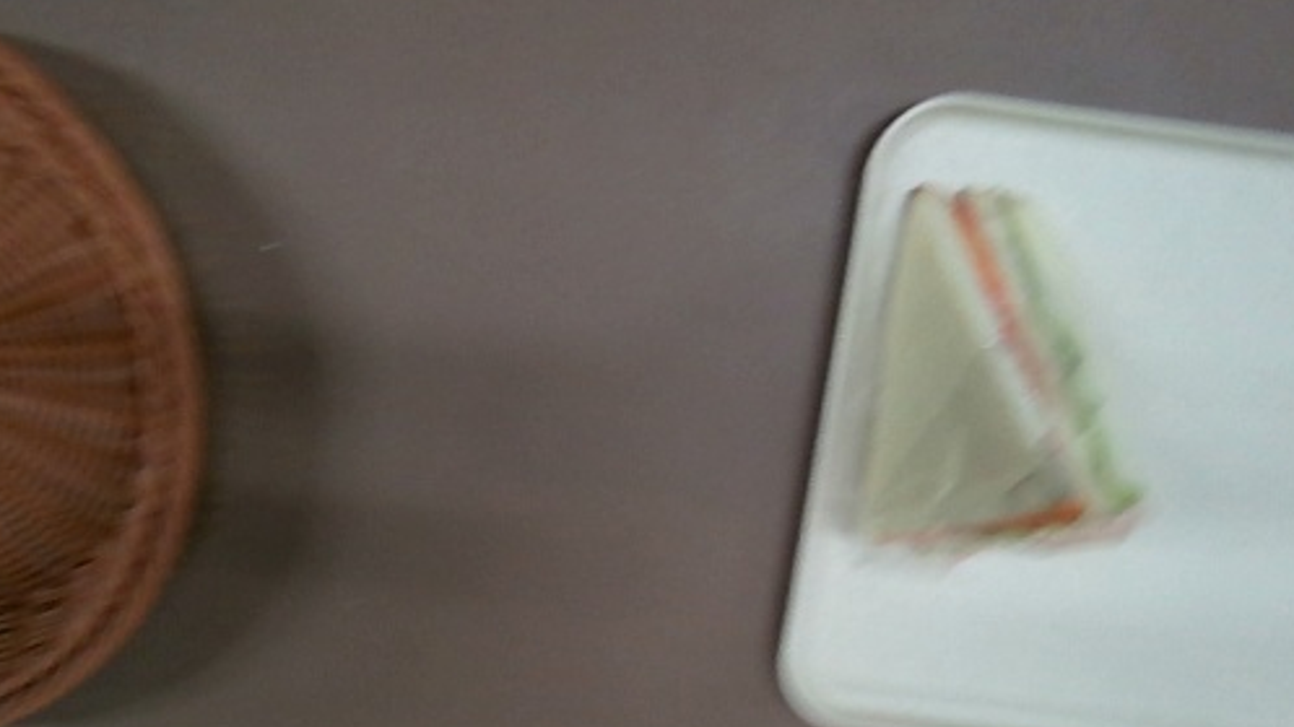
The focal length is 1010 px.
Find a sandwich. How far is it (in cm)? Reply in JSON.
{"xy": [988, 375], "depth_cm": 40.5}
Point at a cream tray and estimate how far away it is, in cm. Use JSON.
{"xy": [1258, 637], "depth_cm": 42.6}
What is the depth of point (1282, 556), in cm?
42.0
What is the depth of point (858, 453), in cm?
41.6
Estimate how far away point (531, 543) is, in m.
0.432
